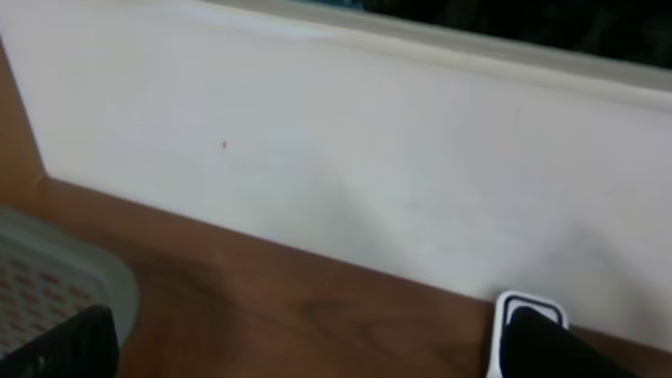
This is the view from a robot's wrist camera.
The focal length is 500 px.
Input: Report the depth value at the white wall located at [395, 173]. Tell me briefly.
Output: Roughly 0.657 m.
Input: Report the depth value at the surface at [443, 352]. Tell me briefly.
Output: Roughly 0.696 m.
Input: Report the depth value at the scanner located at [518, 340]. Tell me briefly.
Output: Roughly 0.093 m.
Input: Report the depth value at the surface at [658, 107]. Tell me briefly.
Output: Roughly 0.522 m.
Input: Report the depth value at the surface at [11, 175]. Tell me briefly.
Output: Roughly 0.776 m.
